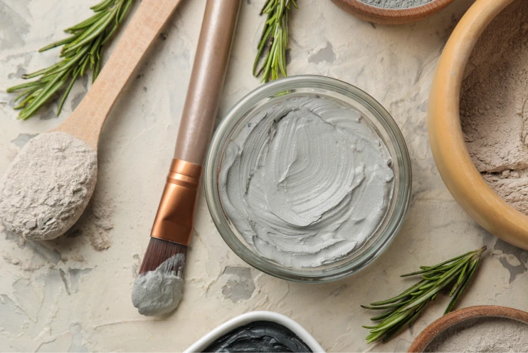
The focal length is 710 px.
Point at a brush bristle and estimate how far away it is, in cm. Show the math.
Position in the image: (163, 255)
Edges: (143, 257), (186, 255)
Size in pixels = √((186 - 143)² + (257 - 255)²) = 43 px
Physical size ≈ 1.6 cm
Depth = focal length × physical size / size in pixels = 710 × 1.6 / 43 = 26.4 cm
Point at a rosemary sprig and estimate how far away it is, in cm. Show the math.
Position in the image: (423, 294)
Edges: (367, 336), (485, 249)
Size in pixels = √((485 - 367)² + (336 - 249)²) = 147 px
Physical size ≈ 5.5 cm
Depth = focal length × physical size / size in pixels = 710 × 5.5 / 147 = 26.6 cm
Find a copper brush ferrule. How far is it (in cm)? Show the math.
Position in the image: (178, 203)
Edges: (169, 241), (188, 162)
Size in pixels = √((188 - 169)² + (241 - 162)²) = 81 px
Physical size ≈ 3.0 cm
Depth = focal length × physical size / size in pixels = 710 × 3.0 / 81 = 26.3 cm
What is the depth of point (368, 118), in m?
0.267
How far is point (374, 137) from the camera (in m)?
0.263
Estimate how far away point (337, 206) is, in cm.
25.8
